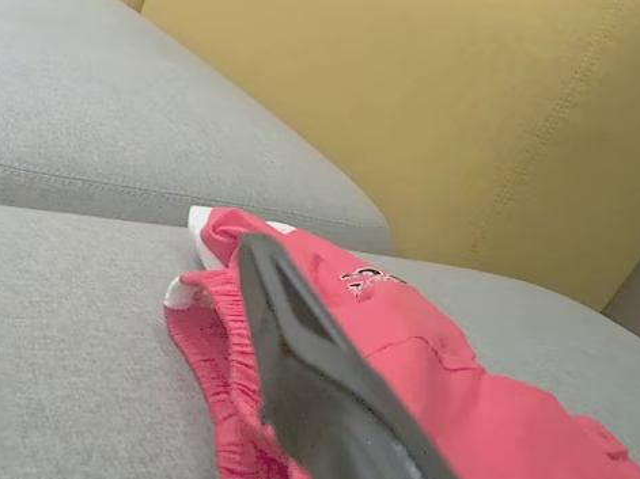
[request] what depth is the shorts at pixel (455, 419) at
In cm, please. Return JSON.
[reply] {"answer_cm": 30.8}
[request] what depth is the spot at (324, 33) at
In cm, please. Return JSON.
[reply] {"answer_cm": 103.9}
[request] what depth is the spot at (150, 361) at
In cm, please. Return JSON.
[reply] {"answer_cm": 28.7}
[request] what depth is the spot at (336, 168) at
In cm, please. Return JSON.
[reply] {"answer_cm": 88.4}
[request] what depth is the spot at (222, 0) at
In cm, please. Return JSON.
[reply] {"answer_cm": 128.0}
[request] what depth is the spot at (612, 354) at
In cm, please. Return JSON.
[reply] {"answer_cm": 59.3}
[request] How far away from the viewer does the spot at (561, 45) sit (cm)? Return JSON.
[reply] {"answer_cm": 78.7}
